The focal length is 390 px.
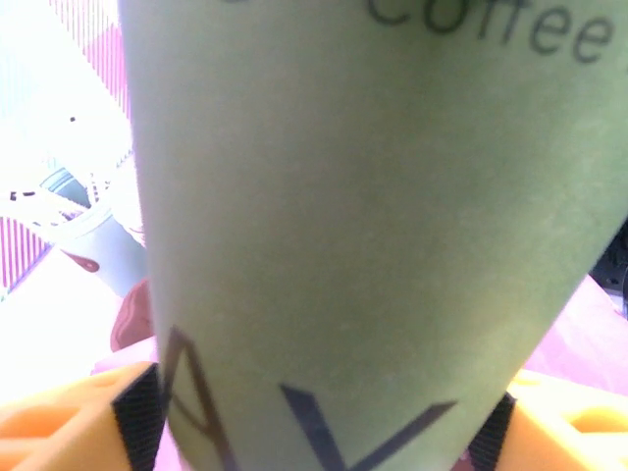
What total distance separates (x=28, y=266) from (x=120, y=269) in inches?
10.00

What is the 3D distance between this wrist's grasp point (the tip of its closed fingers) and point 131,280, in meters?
0.45

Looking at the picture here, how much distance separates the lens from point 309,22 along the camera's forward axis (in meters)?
0.04

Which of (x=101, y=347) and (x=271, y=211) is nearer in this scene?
(x=271, y=211)

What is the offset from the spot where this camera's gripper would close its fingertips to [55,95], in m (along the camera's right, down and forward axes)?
(-0.395, -0.255, 0.501)

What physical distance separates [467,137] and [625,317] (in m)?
0.46

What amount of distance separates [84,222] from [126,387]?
0.38 metres

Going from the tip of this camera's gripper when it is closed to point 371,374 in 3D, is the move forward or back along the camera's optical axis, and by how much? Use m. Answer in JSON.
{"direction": "back", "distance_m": 0.037}

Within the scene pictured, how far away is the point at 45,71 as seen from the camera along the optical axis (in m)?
0.57

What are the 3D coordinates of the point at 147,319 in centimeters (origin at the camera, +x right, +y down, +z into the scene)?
(-17.1, 8.8, 40.8)

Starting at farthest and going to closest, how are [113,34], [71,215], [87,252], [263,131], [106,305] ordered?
[113,34], [106,305], [87,252], [71,215], [263,131]

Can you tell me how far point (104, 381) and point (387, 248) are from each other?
0.07 metres

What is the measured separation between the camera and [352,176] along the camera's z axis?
0.142ft

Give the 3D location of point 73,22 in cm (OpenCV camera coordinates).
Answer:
(-37.1, -33.8, 60.0)

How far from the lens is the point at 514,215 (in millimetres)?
46

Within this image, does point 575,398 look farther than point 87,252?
No

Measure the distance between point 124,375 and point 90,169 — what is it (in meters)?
0.40

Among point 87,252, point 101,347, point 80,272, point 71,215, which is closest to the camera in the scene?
point 71,215

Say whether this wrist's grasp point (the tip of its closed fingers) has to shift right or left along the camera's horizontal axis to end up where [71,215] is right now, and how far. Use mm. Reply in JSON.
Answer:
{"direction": "left", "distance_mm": 252}

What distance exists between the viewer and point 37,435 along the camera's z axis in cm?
6.9

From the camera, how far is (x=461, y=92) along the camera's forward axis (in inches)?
1.53

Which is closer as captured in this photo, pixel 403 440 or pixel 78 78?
pixel 403 440

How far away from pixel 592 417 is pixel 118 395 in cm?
8.8

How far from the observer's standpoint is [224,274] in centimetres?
5.3

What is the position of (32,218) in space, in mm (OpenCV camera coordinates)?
(-283, -19, 391)

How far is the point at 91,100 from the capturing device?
0.65m

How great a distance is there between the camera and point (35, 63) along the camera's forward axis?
560 mm
